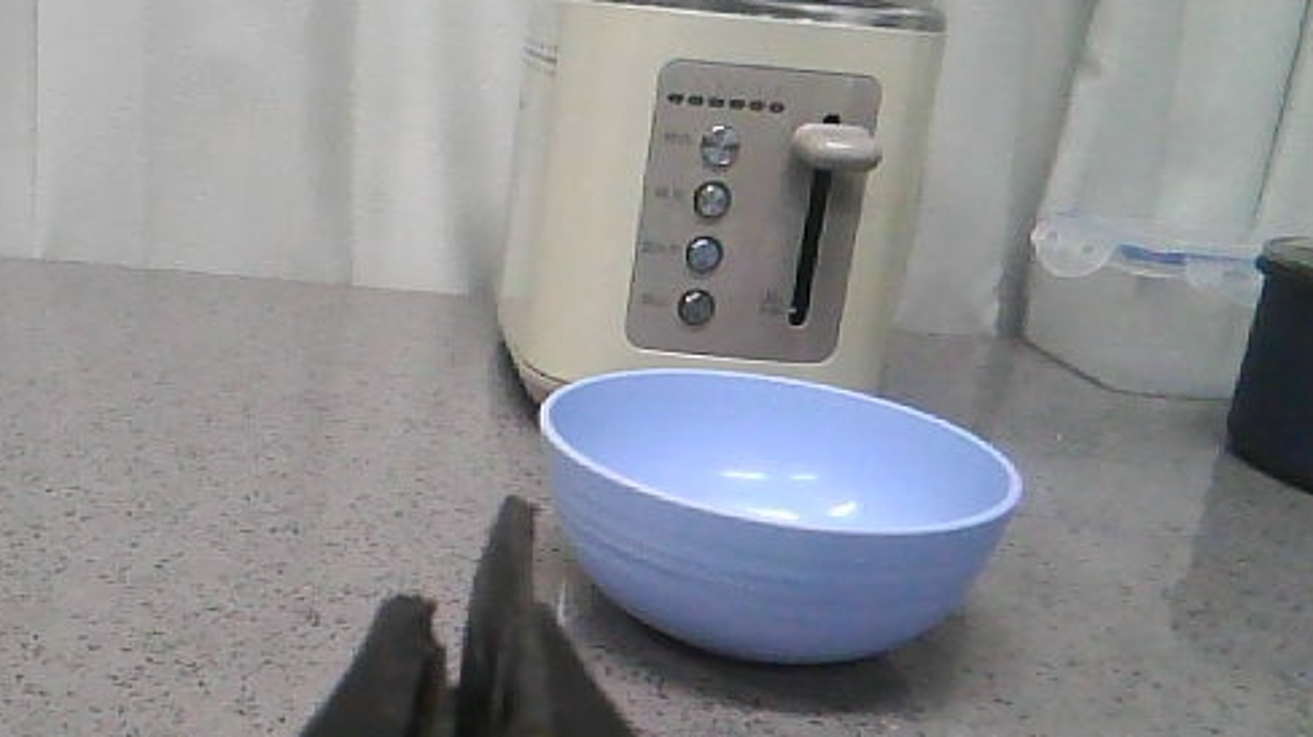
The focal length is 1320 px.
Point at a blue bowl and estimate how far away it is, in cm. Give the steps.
Location: (819, 550)
Edges: (552, 488), (991, 551)
Span in the image = √((991 − 552)² + (551 − 488)²) = 443 px
Real span ≈ 11.2 cm
Distance from the camera = focal length × real span ÷ span in the image = 1320 × 11.2 ÷ 443 = 33.4 cm
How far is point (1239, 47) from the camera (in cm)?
76.2
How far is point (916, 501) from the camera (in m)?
0.401
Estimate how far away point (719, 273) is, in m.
0.499
